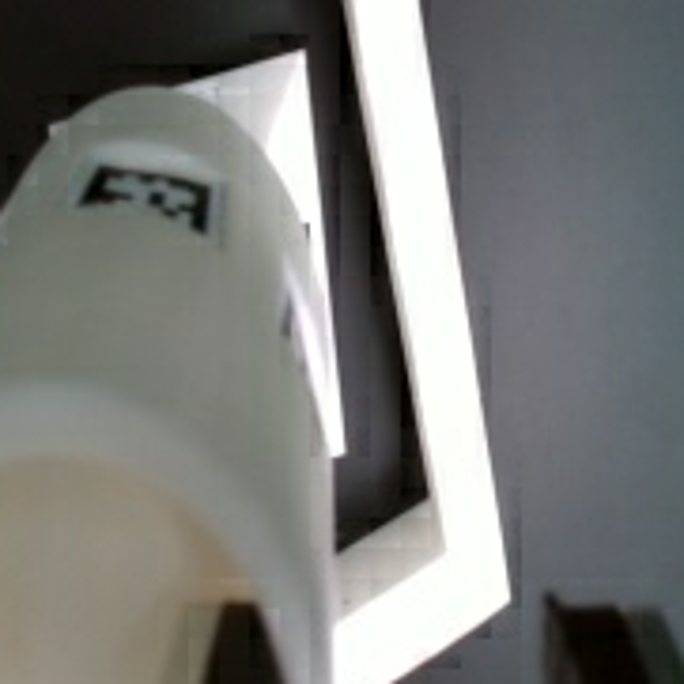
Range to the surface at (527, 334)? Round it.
The depth is 24 cm.

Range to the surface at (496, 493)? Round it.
The depth is 25 cm.

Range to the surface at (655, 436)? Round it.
The depth is 26 cm.

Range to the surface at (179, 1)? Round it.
The depth is 21 cm.

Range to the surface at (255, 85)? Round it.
The depth is 22 cm.

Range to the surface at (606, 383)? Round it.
The depth is 25 cm.

